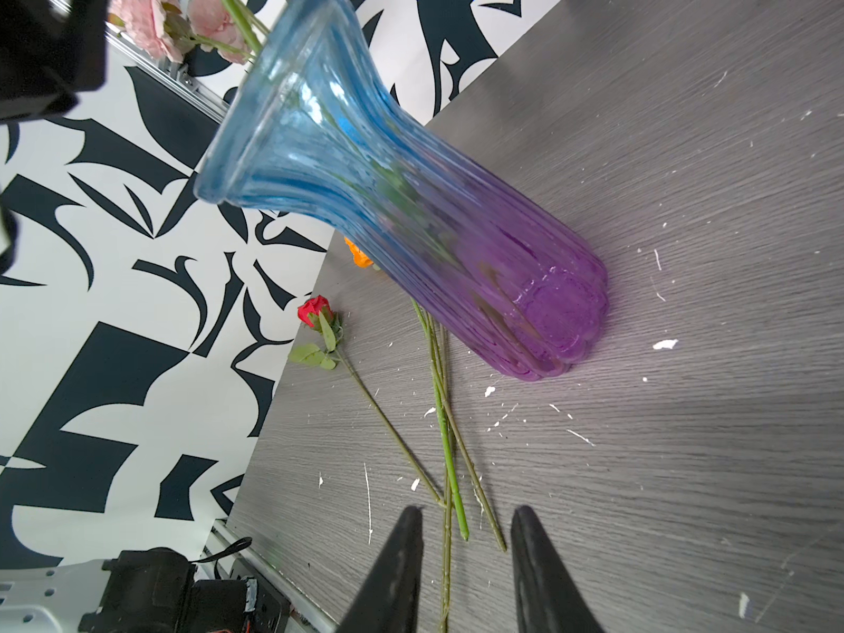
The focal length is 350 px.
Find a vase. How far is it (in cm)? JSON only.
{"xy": [317, 148], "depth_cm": 13.5}
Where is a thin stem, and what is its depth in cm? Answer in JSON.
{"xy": [423, 476], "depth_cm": 30.9}
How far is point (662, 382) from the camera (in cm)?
20.2
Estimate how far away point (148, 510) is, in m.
0.61
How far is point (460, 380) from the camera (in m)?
0.33
